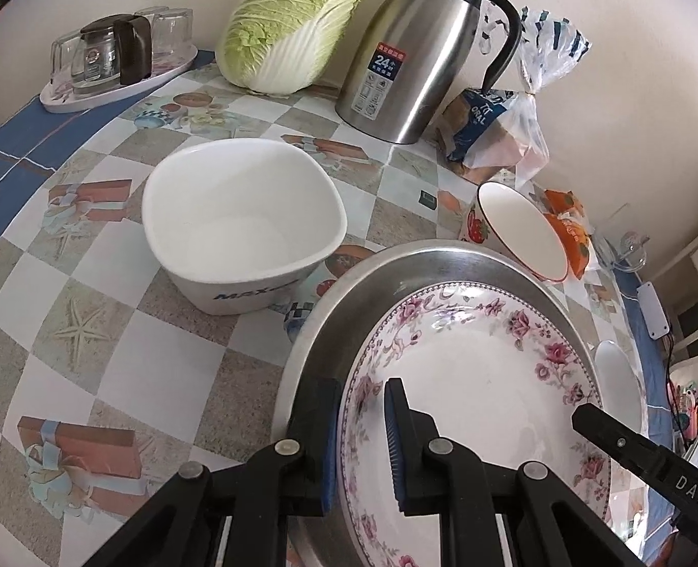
The actual distance between the spot at pixel (316, 121) and the spot at pixel (391, 264) is close to 27.5 centimeters.
Going straight from the spot at pixel (184, 220) to the spot at pixel (414, 412) covers 18.5 centimeters.
When the spot at pixel (145, 422) and the spot at pixel (316, 121) are compared by distance to the camera, the closer is the spot at pixel (145, 422).
Looking through the camera, the spot at pixel (414, 412) is about 9.5 centimeters away.
The real-world distance between the spot at pixel (512, 420) and the spot at pixel (145, 422) is approximately 21.5 centimeters.
The spot at pixel (391, 264) has a depth from the camera of 15.5 centimeters.
Ranking the spot at pixel (350, 234) and the spot at pixel (184, 220) by depth, the farther comes out as the spot at pixel (350, 234).
